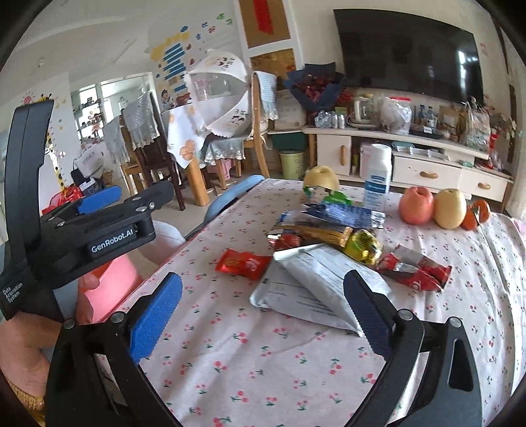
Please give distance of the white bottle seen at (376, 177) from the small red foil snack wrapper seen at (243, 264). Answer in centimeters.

Around 28 cm.

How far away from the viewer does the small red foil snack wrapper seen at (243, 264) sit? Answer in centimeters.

I'd estimate 28 cm.

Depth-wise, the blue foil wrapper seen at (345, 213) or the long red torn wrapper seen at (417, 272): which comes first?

It looks like the long red torn wrapper is nearer.

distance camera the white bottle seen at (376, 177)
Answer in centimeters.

Maybe 33 cm.

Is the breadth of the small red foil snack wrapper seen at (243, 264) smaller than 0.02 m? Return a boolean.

false

